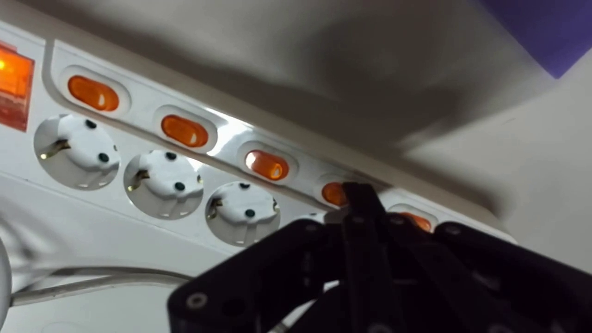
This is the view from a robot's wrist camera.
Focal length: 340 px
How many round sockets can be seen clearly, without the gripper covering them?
Three round sockets can be seen clearly.

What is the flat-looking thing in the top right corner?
A purple object with a pointed corner

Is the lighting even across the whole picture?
No, there are soft dark shadows on the pale surface and a bright glare on the white plastic.

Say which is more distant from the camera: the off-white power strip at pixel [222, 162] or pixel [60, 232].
pixel [60, 232]

